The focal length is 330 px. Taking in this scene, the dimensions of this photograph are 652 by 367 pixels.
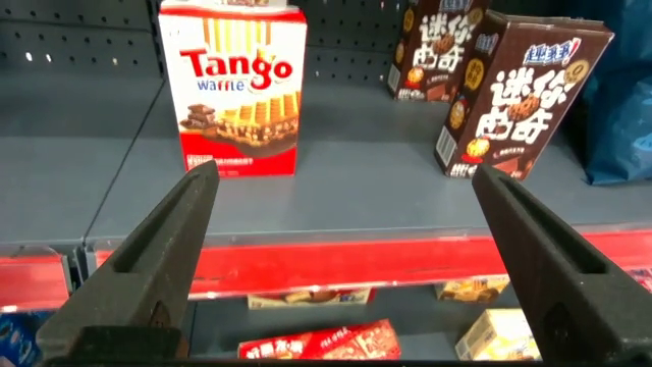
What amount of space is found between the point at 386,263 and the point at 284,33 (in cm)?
19.3

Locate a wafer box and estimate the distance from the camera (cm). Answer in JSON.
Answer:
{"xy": [233, 87], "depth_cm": 25.0}

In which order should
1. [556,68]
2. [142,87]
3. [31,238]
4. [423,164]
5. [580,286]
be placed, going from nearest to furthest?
1. [580,286]
2. [31,238]
3. [556,68]
4. [423,164]
5. [142,87]

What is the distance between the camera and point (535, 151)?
330mm

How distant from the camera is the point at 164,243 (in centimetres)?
8.4

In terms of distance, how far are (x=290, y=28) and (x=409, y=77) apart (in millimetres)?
275

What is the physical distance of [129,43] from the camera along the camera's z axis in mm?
428

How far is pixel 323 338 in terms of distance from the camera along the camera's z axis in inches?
20.50

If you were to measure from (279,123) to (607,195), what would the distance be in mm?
348

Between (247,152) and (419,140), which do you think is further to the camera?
(419,140)

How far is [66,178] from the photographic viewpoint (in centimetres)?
28.7

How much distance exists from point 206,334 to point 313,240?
0.47 metres

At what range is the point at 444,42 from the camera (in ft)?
1.45

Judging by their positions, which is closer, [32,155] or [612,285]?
[612,285]

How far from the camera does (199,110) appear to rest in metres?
0.26

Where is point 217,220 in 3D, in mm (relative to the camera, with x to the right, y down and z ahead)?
(-85, 27, 264)

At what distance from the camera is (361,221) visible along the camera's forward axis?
0.925ft

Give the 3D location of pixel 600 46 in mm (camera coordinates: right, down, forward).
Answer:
(223, -114, 270)
